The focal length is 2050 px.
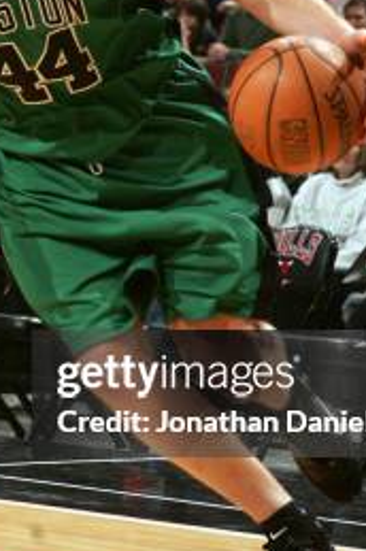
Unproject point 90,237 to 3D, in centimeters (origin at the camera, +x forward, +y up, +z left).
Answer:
(432, 8, 20)

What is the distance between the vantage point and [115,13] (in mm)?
4211

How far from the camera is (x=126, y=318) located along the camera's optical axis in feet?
14.1

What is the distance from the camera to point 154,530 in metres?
5.85

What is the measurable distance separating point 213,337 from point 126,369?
0.45 m

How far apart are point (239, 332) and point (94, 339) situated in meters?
0.53

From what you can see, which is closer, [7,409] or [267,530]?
[267,530]

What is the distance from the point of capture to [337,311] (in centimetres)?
794

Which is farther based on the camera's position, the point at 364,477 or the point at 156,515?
the point at 364,477

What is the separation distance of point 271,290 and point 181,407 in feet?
1.10

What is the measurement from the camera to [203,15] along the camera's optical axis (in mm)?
11131

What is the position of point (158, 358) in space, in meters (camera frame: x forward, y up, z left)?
(5.07, -0.20, 0.06)

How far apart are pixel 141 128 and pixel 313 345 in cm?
335

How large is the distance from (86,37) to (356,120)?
0.64 m

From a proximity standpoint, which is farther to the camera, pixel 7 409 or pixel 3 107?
pixel 7 409

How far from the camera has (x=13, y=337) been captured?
27.0 feet

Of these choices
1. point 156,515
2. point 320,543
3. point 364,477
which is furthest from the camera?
point 364,477

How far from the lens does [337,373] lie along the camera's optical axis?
753 cm

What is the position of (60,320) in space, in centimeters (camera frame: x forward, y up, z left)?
(434, -9, 26)

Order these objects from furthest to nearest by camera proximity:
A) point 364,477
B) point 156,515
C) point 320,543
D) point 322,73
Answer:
point 364,477
point 156,515
point 320,543
point 322,73

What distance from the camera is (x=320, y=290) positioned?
7.85 meters

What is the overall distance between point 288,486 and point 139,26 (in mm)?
2967

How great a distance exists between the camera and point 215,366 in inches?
223
